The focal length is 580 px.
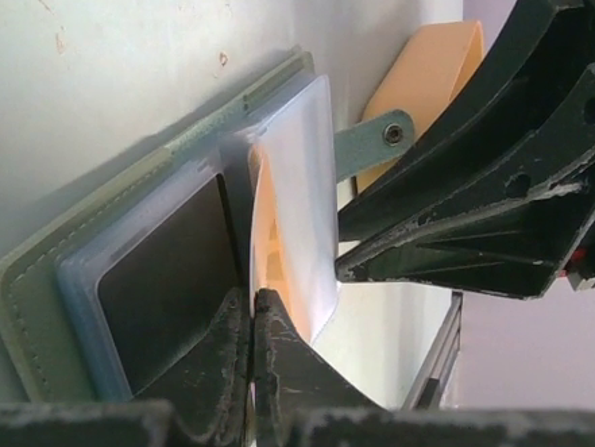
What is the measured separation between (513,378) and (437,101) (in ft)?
1.880

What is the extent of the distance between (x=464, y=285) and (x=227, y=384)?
171mm

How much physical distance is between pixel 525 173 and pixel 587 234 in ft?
0.136

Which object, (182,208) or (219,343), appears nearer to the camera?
(219,343)

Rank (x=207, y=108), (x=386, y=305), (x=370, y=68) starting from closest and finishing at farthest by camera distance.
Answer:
(x=207, y=108)
(x=370, y=68)
(x=386, y=305)

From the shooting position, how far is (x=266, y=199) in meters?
0.165

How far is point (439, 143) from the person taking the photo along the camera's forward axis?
219mm

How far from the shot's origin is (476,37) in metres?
0.389

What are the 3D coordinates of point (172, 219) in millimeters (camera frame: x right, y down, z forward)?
(-29, -1, 130)

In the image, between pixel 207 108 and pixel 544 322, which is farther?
pixel 544 322

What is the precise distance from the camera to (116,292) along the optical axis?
11.4 cm

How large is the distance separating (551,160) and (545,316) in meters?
0.601

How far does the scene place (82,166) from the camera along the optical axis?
11.8cm

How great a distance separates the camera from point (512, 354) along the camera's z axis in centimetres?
75.0

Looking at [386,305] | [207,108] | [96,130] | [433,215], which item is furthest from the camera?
[386,305]

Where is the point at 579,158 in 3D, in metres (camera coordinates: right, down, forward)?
(0.082, -0.019, 0.174)

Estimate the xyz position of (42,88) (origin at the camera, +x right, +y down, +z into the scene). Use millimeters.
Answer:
(-48, -26, 107)

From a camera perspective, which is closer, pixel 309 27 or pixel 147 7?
pixel 147 7

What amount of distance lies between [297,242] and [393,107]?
0.431ft

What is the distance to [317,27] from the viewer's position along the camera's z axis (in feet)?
0.783

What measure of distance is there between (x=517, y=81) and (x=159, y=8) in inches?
4.86

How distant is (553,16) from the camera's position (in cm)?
18.4

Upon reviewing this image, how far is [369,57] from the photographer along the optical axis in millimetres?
311
